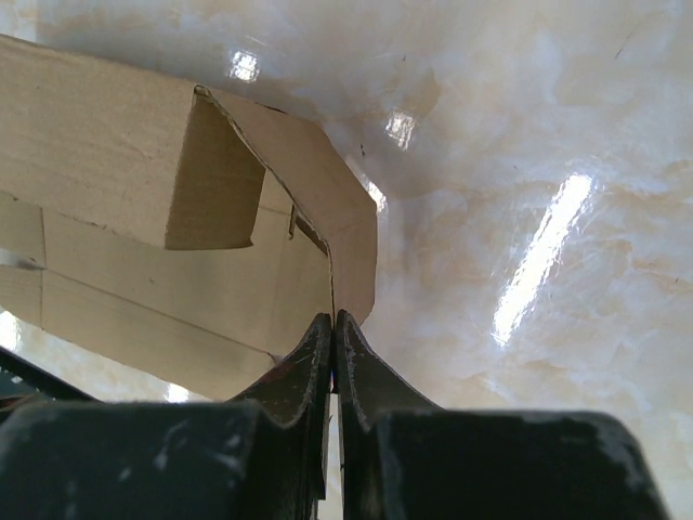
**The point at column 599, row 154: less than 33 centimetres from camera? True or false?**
true

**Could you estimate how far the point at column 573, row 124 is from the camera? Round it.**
roughly 18 centimetres

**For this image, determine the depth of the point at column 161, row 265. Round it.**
roughly 25 centimetres

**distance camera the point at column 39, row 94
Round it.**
roughly 13 centimetres

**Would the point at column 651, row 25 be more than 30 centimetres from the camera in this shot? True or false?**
false

